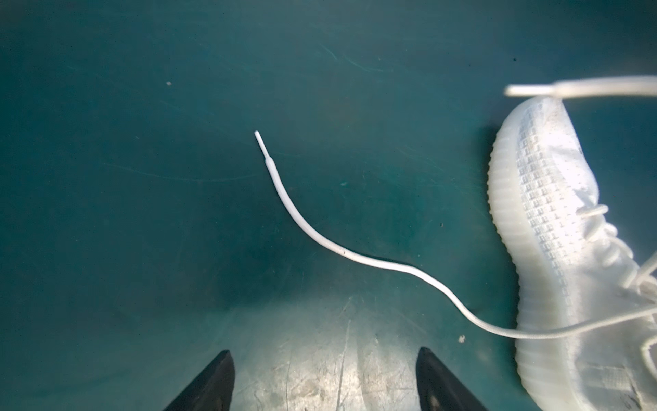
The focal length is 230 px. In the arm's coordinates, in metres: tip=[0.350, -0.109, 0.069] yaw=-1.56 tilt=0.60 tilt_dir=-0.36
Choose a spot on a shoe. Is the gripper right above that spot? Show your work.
Shoe: pixel (582, 278)
Spot straight below the gripper: (299, 315)
Offset right in the picture ~ 0.191 m
Offset up in the picture ~ 0.022 m
Picture right, in the arm's axes = (cos(yaw), sin(yaw)) = (cos(-1.56), sin(-1.56)) = (0.011, -1.000)
Picture up, in the arm's axes = (-sin(yaw), cos(yaw)) = (1.000, 0.011)
Move = offset right * picture right + offset up * picture up = 0.191 * (0.011, -1.000) + 0.022 * (1.000, 0.011) = (0.024, -0.191) m
New position = tip + move = (0.350, -0.109) + (0.024, -0.191) = (0.374, -0.300) m
Distance to move = sqrt(0.024**2 + (-0.191)**2) = 0.193 m
Lined up (within 0.02 m)? 0.193 >= 0.02, so no
